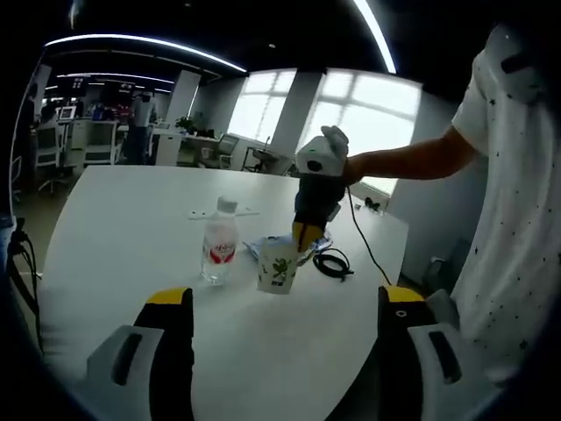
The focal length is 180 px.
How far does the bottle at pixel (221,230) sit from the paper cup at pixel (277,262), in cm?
10.3

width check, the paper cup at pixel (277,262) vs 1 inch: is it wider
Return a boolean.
true

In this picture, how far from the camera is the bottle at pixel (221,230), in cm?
28.3

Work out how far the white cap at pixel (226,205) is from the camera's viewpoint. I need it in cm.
27.6

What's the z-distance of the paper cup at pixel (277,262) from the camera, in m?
0.263

